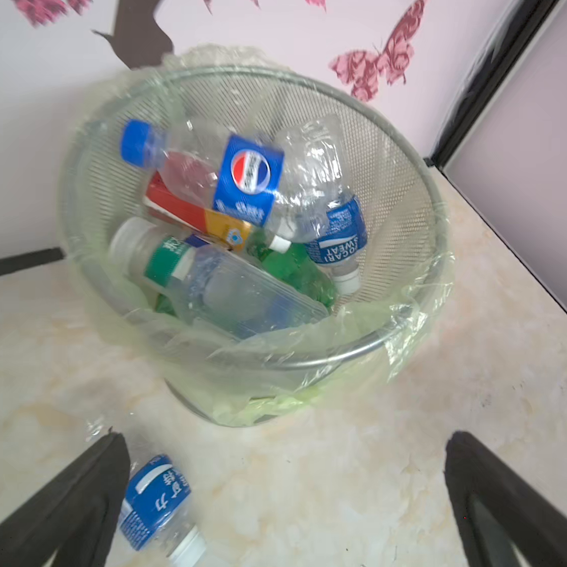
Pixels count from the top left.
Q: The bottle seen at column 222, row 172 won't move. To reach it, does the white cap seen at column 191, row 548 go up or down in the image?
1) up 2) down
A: 1
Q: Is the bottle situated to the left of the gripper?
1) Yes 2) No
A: 1
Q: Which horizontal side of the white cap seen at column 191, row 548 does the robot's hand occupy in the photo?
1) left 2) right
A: 2
